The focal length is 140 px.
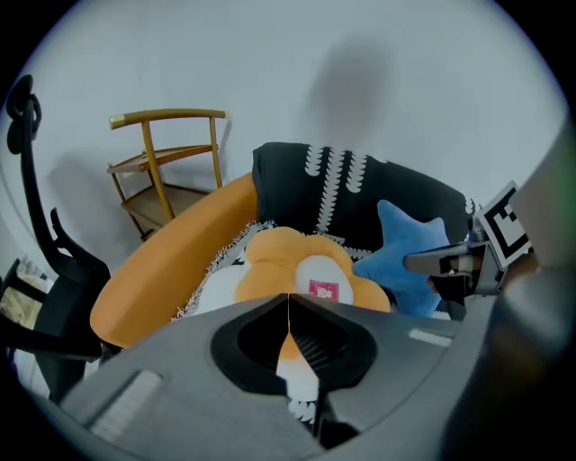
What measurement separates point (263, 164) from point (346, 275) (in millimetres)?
410

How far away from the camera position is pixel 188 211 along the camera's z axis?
11.37 inches

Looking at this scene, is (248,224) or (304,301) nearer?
(304,301)

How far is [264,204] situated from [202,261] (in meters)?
0.269

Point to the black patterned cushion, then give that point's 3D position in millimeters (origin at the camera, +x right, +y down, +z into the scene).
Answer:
[397, 194], at (324, -106, 337)

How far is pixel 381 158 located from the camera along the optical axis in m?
0.352

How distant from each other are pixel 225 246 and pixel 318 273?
10.59 inches

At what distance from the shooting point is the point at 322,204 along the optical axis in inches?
16.65

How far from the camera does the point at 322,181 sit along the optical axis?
0.393 meters

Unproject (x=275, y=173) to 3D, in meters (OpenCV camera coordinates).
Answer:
(-0.038, -0.184, 0.428)

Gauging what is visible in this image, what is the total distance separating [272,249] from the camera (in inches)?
9.57

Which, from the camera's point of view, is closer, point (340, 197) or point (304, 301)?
point (304, 301)

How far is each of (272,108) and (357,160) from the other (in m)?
0.325

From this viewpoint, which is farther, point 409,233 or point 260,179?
point 260,179

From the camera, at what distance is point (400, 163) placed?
13.31 inches

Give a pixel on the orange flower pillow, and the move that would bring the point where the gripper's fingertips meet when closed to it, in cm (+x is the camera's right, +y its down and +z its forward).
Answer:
(301, 266), offset (1.8, 1.3, 13.5)

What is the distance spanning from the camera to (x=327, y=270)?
0.788 feet

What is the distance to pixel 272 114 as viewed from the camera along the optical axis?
1.245 ft

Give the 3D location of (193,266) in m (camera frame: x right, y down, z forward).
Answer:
(-0.215, 0.085, 0.271)
